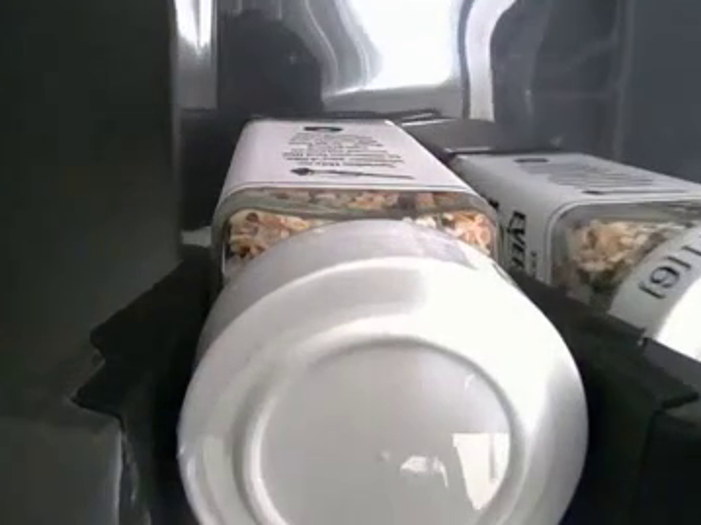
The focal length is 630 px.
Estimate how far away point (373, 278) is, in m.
0.064
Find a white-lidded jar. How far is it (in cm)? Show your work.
Pixel: (383, 408)
Endpoints: (196, 372), (577, 372)
Size in the image = 577 - 196 = 381 px
Actual size ~ 4.0 cm
Depth = focal length * actual size / size in the image = 630 * 4.0 / 381 = 6.6 cm
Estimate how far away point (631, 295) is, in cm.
9.5
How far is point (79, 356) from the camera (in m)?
0.071
